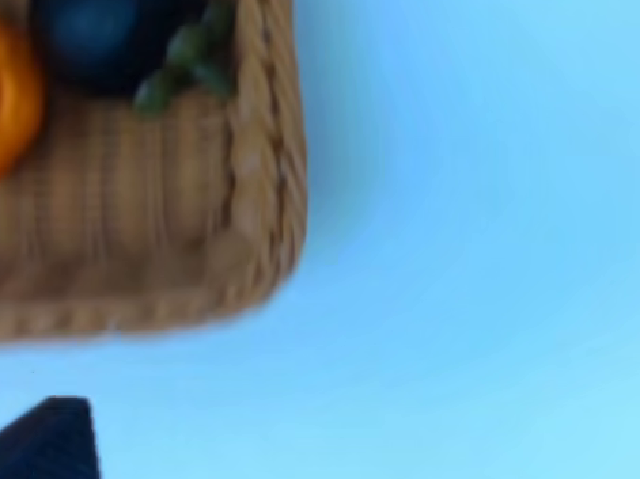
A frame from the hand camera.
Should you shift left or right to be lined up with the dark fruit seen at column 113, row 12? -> Left
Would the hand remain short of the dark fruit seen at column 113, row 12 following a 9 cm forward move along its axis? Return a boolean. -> True
